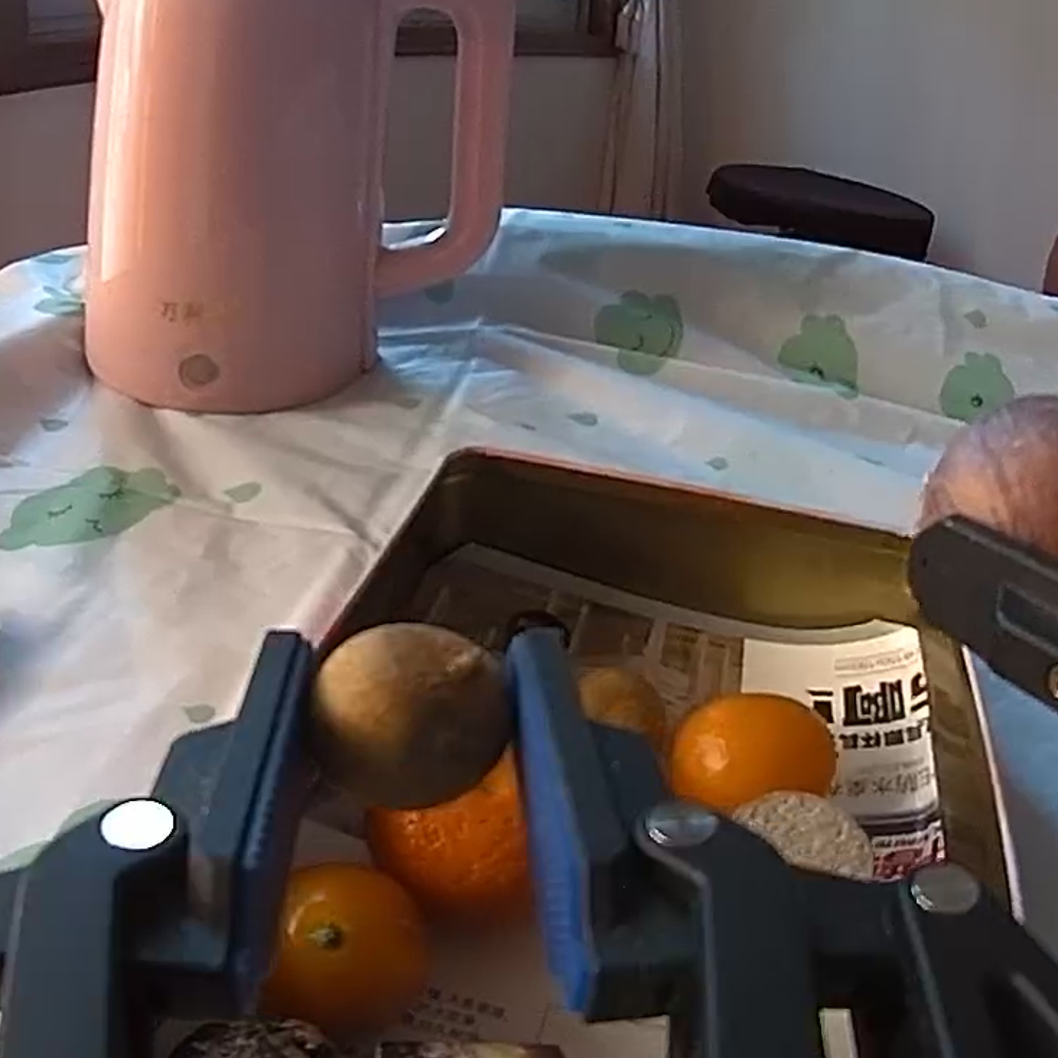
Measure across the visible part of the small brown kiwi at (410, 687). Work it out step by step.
Real size ≈ 2.4 cm
Edge pixels: (410, 622), (410, 807)
Size in the image = 807 - 622 = 185 px
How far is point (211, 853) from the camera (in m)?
0.07
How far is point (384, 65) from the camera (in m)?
0.36
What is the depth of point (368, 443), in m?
0.35
